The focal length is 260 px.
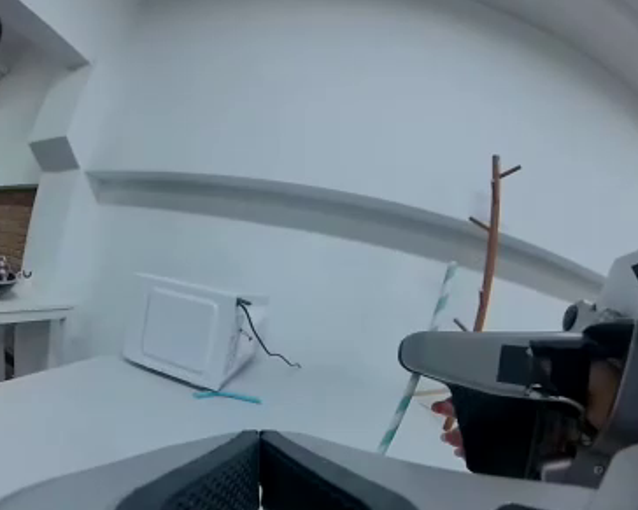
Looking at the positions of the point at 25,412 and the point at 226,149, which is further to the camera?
the point at 226,149

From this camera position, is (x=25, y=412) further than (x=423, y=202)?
No

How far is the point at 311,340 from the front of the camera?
111.1 cm

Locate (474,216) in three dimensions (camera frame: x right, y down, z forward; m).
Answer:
(0.642, -0.172, 1.083)

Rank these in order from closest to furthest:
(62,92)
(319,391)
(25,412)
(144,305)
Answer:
1. (25,412)
2. (144,305)
3. (319,391)
4. (62,92)

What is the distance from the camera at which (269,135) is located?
112.4 cm

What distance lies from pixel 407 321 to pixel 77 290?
68.64 inches

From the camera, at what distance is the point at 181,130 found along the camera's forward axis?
1130 mm

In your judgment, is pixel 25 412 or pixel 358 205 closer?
pixel 25 412

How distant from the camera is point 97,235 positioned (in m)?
1.19

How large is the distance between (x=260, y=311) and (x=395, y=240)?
27.58 inches

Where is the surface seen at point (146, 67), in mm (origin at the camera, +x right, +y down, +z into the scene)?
(-913, -1150, 1206)

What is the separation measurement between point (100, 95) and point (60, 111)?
246mm

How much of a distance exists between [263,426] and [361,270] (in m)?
0.82

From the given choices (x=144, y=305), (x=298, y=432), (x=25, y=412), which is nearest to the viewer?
(x=25, y=412)

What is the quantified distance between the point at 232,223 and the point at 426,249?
2.919 ft

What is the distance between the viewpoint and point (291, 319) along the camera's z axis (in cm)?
112.7

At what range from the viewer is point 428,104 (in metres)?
1.17

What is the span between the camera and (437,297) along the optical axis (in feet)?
3.80

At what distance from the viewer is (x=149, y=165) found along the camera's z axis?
1.10 meters

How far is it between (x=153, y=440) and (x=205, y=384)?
0.751ft

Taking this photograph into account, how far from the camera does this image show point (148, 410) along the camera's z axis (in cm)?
37.3

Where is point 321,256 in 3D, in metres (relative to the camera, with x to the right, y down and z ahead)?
(0.012, 0.007, 1.181)
